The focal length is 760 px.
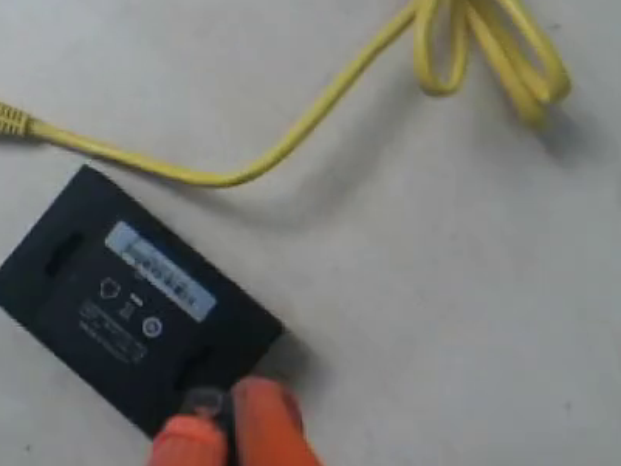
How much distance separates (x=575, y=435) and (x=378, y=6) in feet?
0.51

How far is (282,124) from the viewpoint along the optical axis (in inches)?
10.04

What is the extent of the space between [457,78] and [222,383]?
0.373 feet

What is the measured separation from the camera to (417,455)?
0.25 m

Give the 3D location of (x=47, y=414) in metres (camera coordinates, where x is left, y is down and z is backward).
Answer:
(0.087, 0.060, -0.246)

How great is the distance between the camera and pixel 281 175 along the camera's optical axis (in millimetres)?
254

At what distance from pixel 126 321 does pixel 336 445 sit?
0.08m

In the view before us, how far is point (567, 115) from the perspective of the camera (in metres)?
0.27

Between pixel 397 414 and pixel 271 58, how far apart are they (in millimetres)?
124

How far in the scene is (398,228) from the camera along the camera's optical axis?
253mm

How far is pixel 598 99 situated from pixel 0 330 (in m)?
0.22

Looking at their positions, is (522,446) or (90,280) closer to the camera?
(90,280)

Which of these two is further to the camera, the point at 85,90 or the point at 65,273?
the point at 85,90

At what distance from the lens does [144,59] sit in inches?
10.08

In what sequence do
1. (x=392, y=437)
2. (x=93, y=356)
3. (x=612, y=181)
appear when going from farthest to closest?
(x=612, y=181) > (x=392, y=437) > (x=93, y=356)

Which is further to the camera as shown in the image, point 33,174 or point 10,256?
point 33,174

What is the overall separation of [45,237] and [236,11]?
0.10m

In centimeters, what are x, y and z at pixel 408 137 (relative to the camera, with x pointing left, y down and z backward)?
(-3.2, -3.2, -25.5)

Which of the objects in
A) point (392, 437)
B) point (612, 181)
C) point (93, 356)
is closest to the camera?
point (93, 356)

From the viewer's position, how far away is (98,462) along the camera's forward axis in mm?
246

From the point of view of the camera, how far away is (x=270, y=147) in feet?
0.83

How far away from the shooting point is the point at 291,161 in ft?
0.83

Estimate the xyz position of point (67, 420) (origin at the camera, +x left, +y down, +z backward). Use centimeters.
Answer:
(8.0, 6.2, -24.6)
